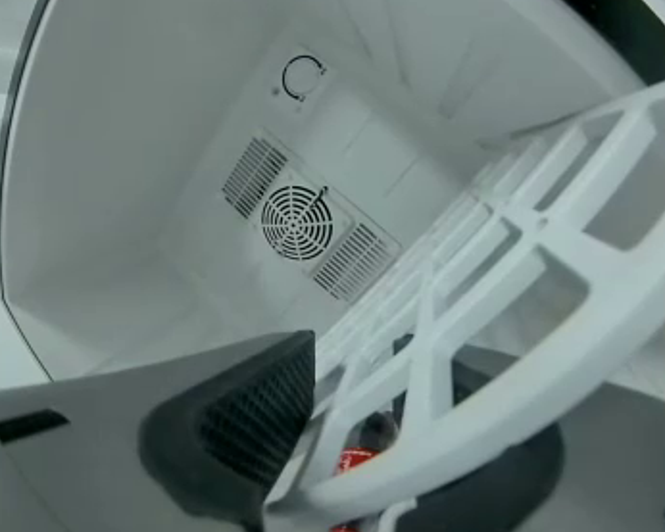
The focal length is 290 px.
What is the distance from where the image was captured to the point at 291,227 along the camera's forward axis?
0.308 m

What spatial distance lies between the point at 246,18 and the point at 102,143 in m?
0.159

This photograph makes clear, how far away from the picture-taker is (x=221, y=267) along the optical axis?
1.183ft

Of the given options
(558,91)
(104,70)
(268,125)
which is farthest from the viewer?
(268,125)

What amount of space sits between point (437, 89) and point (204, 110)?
224 millimetres

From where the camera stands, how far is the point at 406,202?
0.870 feet

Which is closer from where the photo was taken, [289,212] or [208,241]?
[289,212]

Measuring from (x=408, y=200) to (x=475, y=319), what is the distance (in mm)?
203

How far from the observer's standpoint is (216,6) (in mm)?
156

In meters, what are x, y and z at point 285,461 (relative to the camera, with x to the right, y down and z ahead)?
(-0.019, 0.077, 0.108)

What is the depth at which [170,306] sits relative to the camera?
335 mm

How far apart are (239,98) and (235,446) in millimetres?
307

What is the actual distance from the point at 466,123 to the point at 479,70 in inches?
3.84

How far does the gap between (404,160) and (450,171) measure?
0.045 m

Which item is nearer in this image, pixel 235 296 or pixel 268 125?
pixel 268 125

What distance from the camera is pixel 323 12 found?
158 mm

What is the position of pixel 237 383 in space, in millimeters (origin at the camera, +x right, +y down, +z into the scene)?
(-25, 32, 78)

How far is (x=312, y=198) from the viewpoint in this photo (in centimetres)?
29.0

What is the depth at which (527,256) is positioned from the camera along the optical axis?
6.9cm

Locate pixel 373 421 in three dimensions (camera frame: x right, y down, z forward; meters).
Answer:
(0.042, 0.169, 0.306)

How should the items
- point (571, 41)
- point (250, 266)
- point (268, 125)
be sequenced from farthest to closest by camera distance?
point (250, 266)
point (268, 125)
point (571, 41)

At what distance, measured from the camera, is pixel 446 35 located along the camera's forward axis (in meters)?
0.080

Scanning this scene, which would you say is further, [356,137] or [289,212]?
[289,212]
